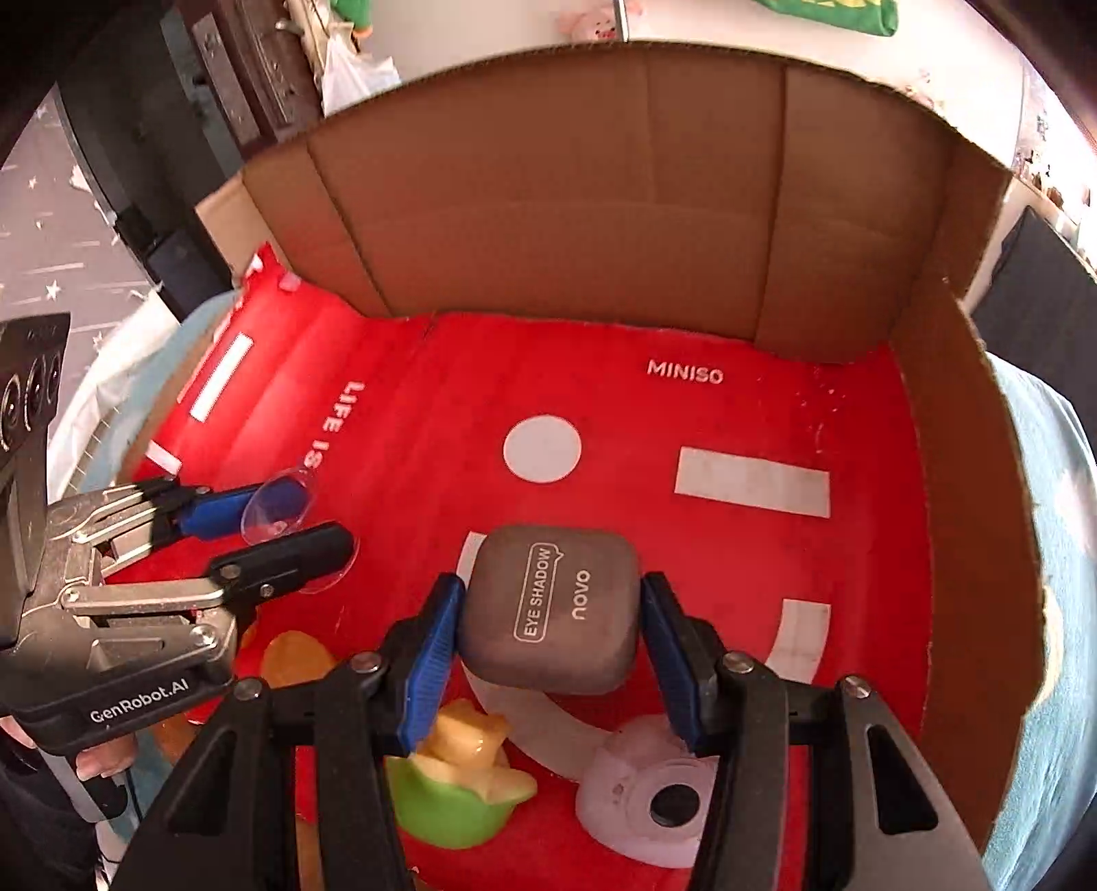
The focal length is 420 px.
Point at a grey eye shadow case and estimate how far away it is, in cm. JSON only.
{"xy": [552, 609], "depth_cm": 10.5}
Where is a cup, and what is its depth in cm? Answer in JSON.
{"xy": [277, 508], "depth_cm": 13.5}
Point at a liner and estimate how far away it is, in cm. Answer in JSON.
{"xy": [753, 411], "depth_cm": 16.4}
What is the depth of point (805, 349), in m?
0.16
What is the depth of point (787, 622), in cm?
12.2
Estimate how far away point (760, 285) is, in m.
0.15
